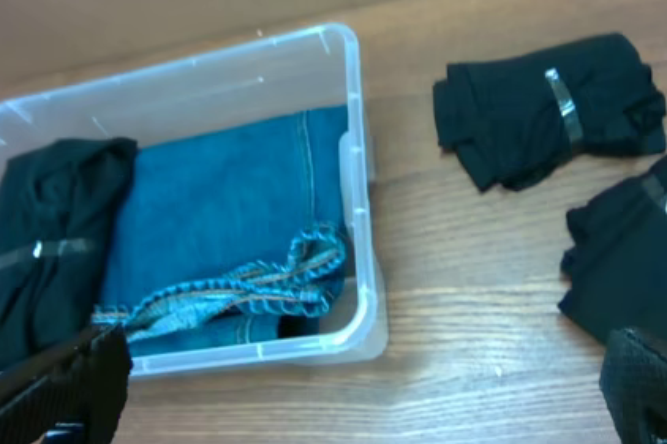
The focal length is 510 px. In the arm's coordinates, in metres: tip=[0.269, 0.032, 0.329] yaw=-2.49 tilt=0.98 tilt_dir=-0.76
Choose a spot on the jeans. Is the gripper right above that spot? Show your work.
Jeans: pixel (228, 245)
Where the gripper would land: (472, 439)
Error right in the picture: about -0.196 m
Error up in the picture: about 0.149 m
Picture right, in the arm's axes = (cos(yaw), sin(yaw)) = (cos(-2.49), sin(-2.49)) = (-0.795, -0.606)
Picture up, in the arm's axes = (-sin(yaw), cos(yaw)) = (0.606, -0.795)
Move = error right * picture right + error up * picture up = -0.196 * (-0.795, -0.606) + 0.149 * (0.606, -0.795) = (0.246, 0.000) m
Target = tip + move = (0.269, 0.032) + (0.246, 0.000) = (0.515, 0.032) m
Distance to move = sqrt(0.246^2 + 0.000^2) = 0.246 m
Lined up (within 0.02 m)? 0.246 >= 0.02, so no
